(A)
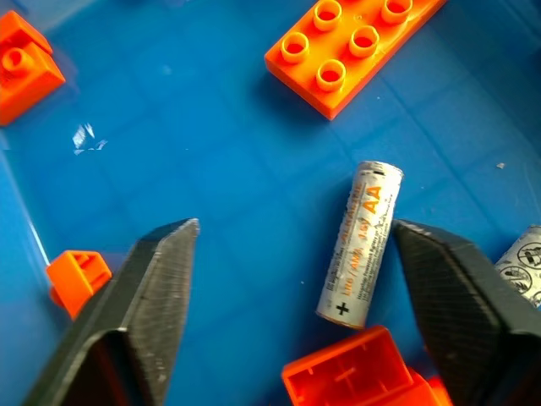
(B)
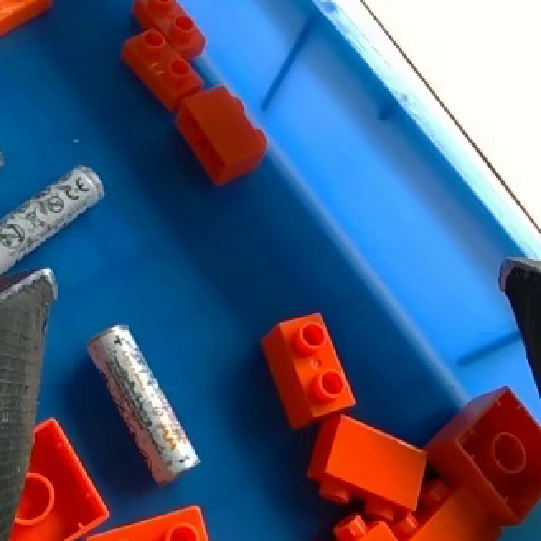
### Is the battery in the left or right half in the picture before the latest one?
right

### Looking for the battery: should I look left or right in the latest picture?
left

